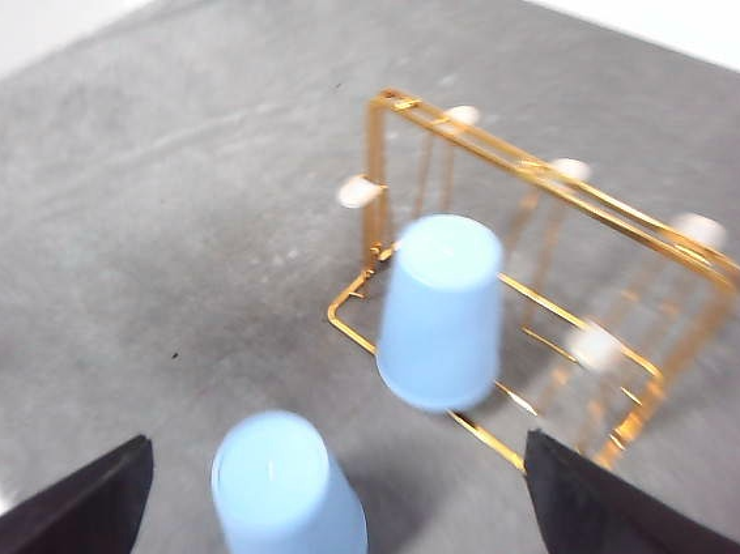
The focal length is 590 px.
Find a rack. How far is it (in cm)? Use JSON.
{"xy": [538, 183], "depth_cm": 31.8}
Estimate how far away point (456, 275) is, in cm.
31.4
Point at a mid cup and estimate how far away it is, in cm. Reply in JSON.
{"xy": [439, 315], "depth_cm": 32.4}
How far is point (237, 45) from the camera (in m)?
0.722
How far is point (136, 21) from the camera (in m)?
0.768
